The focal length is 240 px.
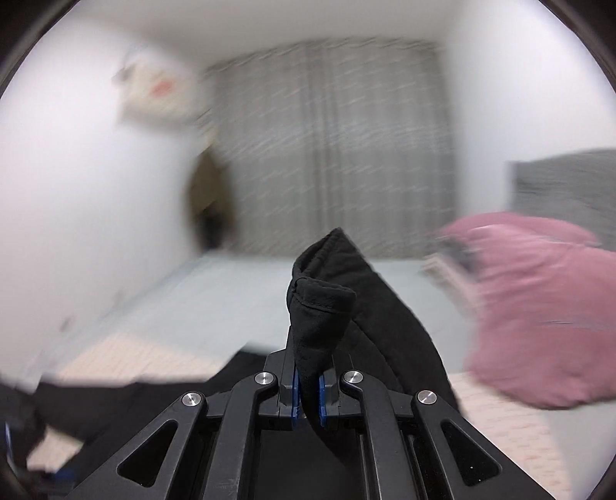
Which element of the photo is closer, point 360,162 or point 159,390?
point 159,390

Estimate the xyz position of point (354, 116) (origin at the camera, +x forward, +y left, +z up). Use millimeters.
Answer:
(2107, -467, 1595)

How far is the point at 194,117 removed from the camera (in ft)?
7.025

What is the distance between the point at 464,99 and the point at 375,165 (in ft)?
4.196

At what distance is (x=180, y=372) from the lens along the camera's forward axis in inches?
19.56

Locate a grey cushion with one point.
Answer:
(570, 189)

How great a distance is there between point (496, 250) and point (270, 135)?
252.0cm

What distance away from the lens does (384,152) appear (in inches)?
85.67

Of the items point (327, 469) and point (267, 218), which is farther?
point (267, 218)

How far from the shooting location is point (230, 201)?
2581 mm

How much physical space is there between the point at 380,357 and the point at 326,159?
2498mm

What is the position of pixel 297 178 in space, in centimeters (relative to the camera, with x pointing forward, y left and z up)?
(243.8, 14.1, 96.8)

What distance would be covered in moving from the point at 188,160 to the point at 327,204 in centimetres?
169.0

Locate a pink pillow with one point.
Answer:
(539, 319)

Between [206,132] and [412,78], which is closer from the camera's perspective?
[412,78]

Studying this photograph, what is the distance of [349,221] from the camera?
246.9 centimetres

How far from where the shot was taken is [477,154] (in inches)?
65.02

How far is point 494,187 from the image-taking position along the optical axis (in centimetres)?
148.7

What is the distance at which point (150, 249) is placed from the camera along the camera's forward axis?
6.308 ft
